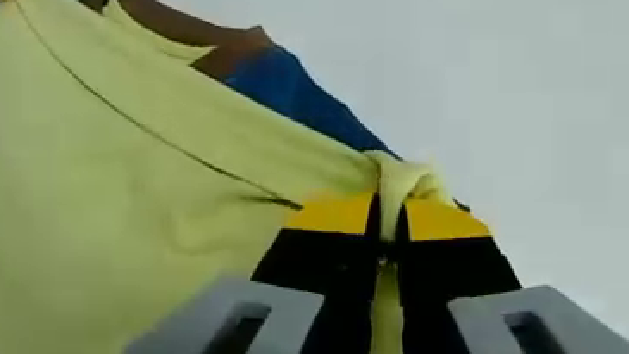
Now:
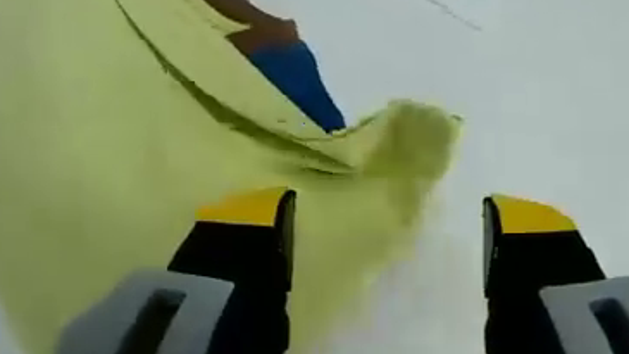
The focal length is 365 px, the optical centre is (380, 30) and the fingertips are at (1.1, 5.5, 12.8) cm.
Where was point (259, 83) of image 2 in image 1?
[240, 107]
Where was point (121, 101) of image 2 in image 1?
[103, 176]
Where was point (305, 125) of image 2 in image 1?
[310, 135]
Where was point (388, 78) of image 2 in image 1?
[370, 58]
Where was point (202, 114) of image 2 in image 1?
[186, 161]
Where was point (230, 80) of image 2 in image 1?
[208, 117]
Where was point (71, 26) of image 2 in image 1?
[32, 112]
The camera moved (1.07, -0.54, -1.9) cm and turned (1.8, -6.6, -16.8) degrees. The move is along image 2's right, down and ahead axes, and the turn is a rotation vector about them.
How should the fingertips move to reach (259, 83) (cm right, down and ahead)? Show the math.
Same point in image 1: (240, 107)
Lens distortion: too large to triangulate
Estimated depth ≈ 16.8 cm
Right of the camera ≈ -5.8 cm
Down from the camera ≈ 2.6 cm
From the fingertips = (right, down, depth) - fingertips = (-5.8, 2.6, 16.8) - (1.1, 5.5, 12.8) = (-6.9, -2.9, 4.0) cm
Between the fingers? no
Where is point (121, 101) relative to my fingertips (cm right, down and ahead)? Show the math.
Same point in image 1: (103, 176)
Lens distortion: too large to triangulate
Estimated depth ≈ 13.7 cm
Right of the camera ≈ -12.1 cm
Down from the camera ≈ 3.3 cm
From the fingertips = (right, down, depth) - fingertips = (-12.1, 3.3, 13.7) - (1.1, 5.5, 12.8) = (-13.2, -2.2, 0.9) cm
Between the fingers? no
